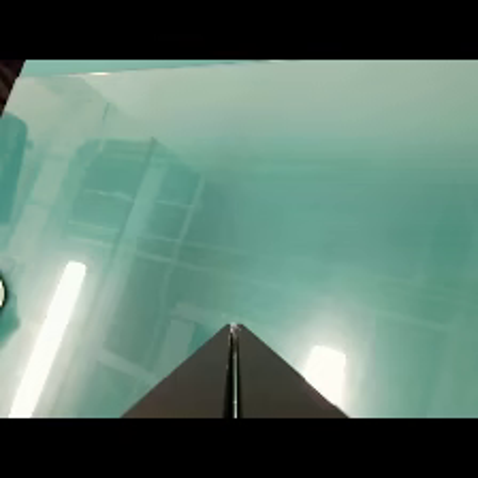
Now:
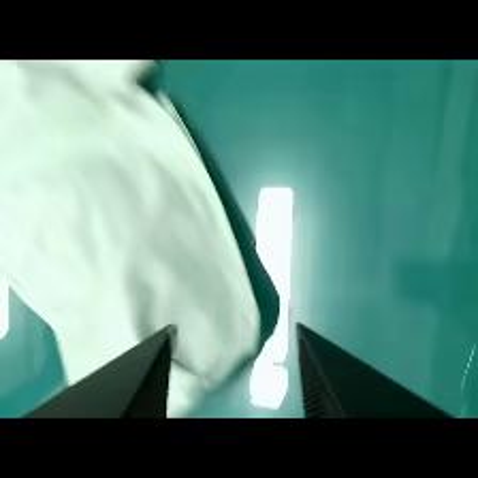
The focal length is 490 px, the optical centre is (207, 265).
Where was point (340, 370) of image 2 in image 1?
on the gripper
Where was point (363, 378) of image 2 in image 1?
on the gripper
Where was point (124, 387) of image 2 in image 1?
on the gripper
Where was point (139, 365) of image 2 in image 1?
on the gripper
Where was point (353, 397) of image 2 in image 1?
on the gripper
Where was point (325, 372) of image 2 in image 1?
on the gripper
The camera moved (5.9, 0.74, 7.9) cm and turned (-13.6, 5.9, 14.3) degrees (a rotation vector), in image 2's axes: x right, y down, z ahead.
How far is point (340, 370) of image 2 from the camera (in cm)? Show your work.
Same point in image 1: it moves with the camera, so can't triangulate
Estimated depth ~ 12.5 cm
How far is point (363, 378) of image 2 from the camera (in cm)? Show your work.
Same point in image 1: it moves with the camera, so can't triangulate
Estimated depth ~ 12.0 cm
